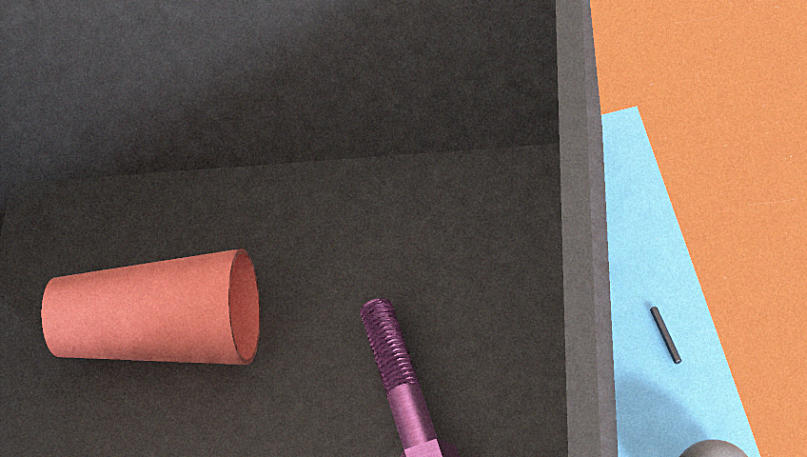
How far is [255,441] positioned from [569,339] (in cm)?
29.7

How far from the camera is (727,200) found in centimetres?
163.3

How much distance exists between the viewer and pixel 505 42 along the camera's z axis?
2.747 feet

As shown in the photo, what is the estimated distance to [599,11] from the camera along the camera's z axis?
1814mm

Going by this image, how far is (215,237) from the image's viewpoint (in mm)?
921

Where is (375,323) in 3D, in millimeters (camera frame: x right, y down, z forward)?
(-16, 54, 840)

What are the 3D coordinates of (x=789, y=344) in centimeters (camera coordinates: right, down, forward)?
(39.9, 12.0, 152.5)

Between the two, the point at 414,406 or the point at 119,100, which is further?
the point at 119,100

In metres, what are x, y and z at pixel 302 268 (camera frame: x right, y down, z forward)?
(-0.062, 0.025, 0.897)

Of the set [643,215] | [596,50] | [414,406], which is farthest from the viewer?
[596,50]

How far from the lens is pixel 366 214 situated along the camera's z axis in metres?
0.911

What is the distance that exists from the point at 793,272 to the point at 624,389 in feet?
2.645

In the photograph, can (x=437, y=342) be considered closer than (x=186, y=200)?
Yes

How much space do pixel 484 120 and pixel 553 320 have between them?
134 mm

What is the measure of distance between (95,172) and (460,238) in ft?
0.815

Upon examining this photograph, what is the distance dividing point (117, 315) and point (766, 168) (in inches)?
39.33

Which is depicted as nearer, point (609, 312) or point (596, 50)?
point (609, 312)

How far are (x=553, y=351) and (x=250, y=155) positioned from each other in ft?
0.783

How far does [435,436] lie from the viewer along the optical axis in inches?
31.44

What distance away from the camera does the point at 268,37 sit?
841 mm

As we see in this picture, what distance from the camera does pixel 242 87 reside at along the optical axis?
0.880 meters

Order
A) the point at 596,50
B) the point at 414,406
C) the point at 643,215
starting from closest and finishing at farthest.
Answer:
1. the point at 414,406
2. the point at 643,215
3. the point at 596,50

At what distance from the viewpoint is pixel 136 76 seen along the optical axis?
2.871 feet
